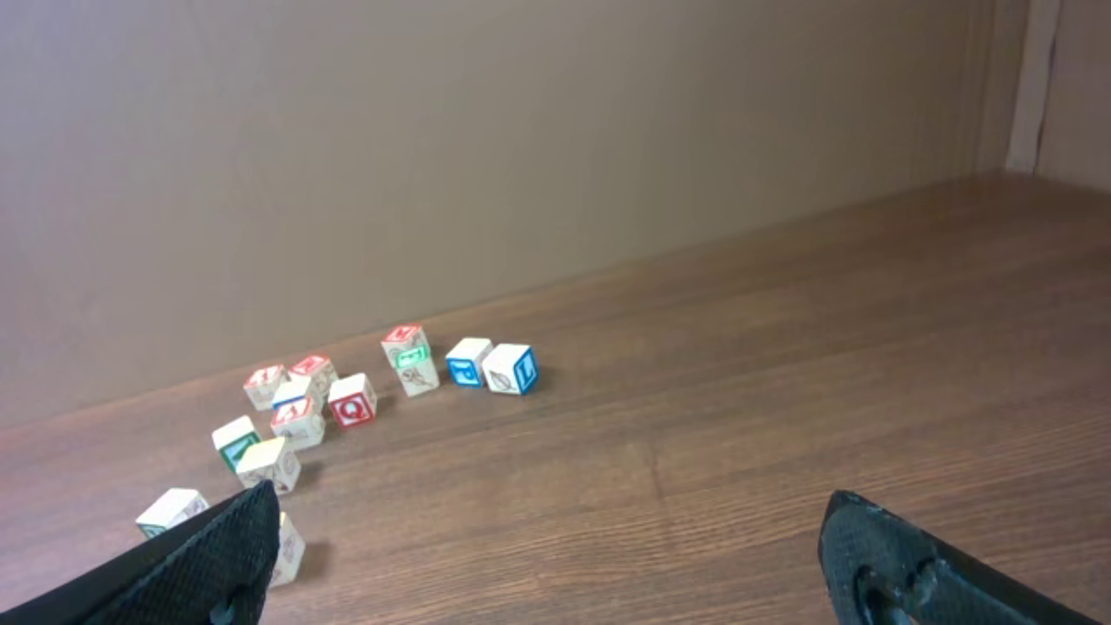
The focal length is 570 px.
Operator: Confirm or deny: the cube at <511, 367> is wider than 2 centimetres. Reply YES or NO.
Robot: YES
Operator: Do you think the red marking at <306, 367> or the cube at <511, 367> is closer to the camera?
Robot: the cube
